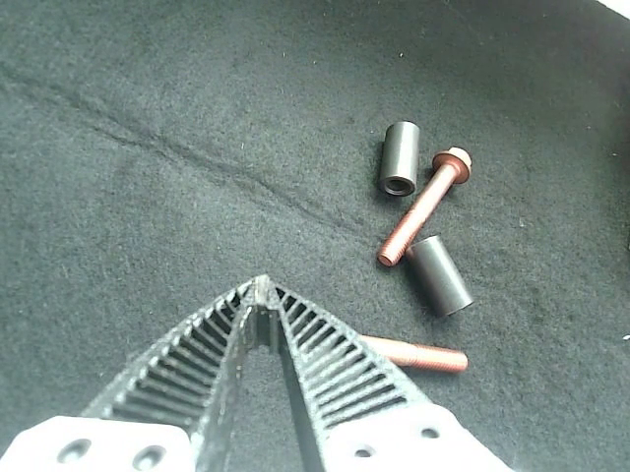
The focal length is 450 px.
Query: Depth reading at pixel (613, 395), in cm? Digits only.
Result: 21.6
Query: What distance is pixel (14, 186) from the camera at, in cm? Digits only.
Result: 16.6
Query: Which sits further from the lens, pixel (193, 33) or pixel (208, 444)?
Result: pixel (193, 33)
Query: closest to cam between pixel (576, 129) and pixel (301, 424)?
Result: pixel (301, 424)
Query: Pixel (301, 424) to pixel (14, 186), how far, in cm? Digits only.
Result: 14.2
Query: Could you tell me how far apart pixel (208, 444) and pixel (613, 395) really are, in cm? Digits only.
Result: 22.0
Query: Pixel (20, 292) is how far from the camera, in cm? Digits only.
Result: 15.2
